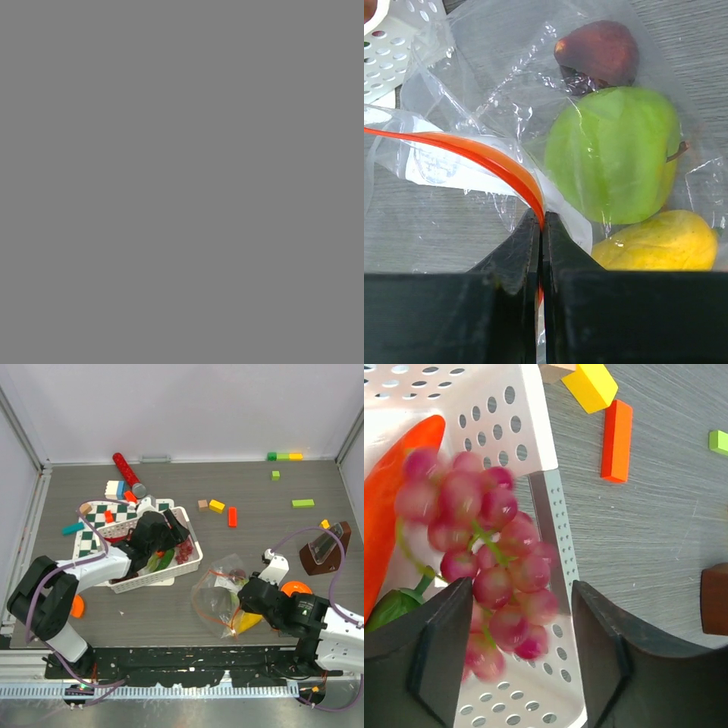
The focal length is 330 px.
| fingers to the blurred purple grapes at (x=485, y=538) forward along the approach axis | 1.3 centimeters |
| the green vegetable at (x=390, y=605) horizontal side vs hand | Left |
| jaw tips to the green vegetable at (x=390, y=605) forward along the approach axis | 0.6 centimeters |
